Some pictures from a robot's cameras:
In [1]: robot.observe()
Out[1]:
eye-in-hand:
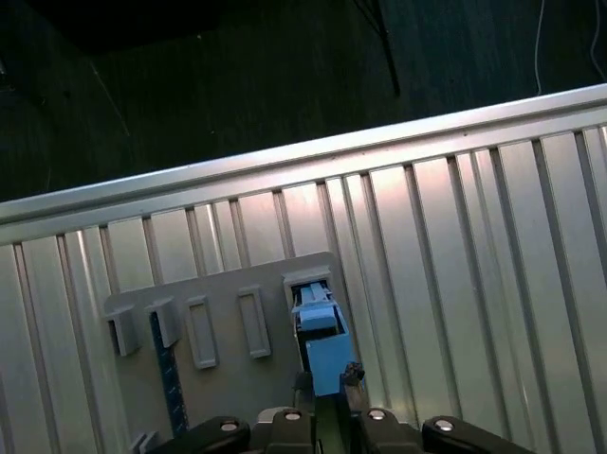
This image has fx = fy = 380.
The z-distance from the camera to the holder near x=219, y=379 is 12.7 inches.
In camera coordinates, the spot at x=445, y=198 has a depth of 13.2 inches.
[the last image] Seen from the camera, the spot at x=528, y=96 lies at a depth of 46.7 inches.
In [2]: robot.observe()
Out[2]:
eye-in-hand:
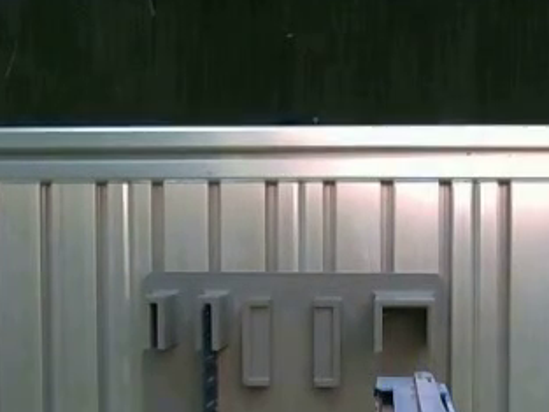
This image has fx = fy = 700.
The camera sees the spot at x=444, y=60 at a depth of 50.2 inches.
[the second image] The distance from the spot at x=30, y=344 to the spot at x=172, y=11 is 38.5 inches.
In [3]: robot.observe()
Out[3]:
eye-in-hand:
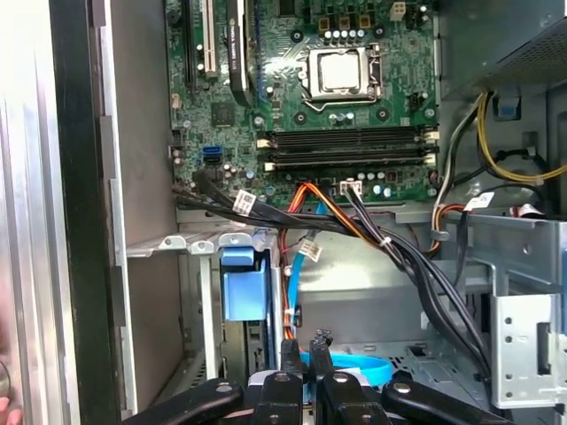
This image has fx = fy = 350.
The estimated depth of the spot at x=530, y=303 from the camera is 7.1 inches.
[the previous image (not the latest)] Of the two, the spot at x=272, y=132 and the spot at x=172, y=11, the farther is the spot at x=172, y=11.
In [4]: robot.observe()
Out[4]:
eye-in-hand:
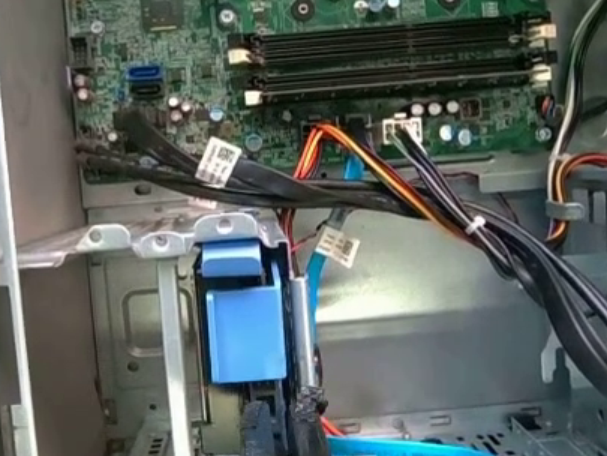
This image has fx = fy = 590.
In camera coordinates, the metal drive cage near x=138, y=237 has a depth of 6.4 inches.
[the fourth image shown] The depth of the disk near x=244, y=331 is 6.6 inches.
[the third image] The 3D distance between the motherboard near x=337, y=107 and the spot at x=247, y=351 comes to 9.0 inches.
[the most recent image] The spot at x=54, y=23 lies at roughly 10.7 inches from the camera.
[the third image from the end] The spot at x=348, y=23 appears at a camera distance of 51.6 inches.
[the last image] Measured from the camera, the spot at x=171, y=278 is 6.6 inches away.
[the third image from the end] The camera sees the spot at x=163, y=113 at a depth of 53.7 inches.
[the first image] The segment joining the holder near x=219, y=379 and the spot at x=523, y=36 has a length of 55.0 inches.
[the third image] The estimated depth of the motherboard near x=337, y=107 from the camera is 12.7 inches.
